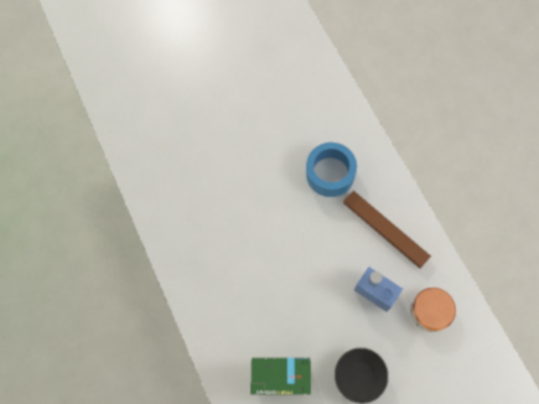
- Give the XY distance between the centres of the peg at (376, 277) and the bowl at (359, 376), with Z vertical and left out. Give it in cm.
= 17.6
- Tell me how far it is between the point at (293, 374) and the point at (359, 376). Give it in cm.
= 21.3
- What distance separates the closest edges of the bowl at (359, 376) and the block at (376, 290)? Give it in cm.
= 8.5
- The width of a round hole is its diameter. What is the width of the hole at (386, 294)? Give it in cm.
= 2.2
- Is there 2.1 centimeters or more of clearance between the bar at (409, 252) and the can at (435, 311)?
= Yes
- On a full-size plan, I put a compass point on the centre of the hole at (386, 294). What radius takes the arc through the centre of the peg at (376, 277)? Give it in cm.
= 3.5
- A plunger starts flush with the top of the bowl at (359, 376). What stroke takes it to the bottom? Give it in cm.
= 3.3
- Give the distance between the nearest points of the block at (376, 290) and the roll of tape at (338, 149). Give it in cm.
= 17.4
